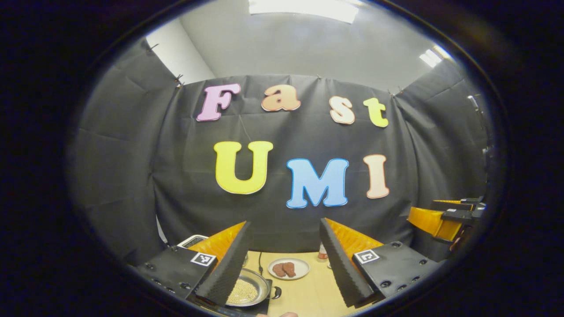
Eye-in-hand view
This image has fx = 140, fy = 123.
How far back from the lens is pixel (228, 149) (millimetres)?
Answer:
Roughly 601 mm.
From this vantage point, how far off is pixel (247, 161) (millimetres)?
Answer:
The depth is 605 mm.
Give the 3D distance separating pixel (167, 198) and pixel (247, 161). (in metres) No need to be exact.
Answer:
Somewhere around 0.57 m.
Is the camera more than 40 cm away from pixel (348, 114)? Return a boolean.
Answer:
True
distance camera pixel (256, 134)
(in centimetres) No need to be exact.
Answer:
Estimated at 61 cm.
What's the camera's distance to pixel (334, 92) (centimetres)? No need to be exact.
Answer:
Roughly 63 cm.
